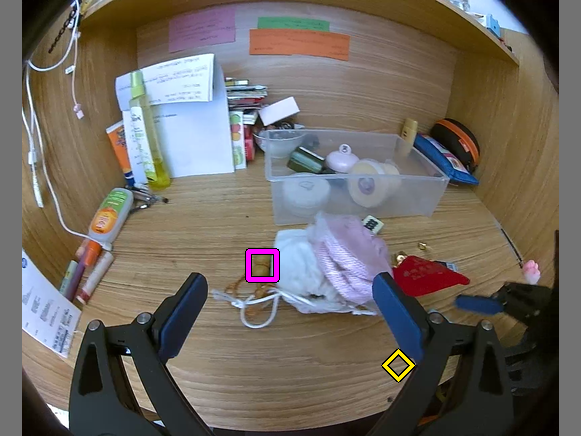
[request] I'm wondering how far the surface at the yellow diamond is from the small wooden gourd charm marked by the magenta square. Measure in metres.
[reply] about 0.167 meters
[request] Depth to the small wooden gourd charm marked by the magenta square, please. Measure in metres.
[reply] about 0.199 meters
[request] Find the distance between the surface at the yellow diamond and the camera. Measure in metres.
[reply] about 0.132 meters
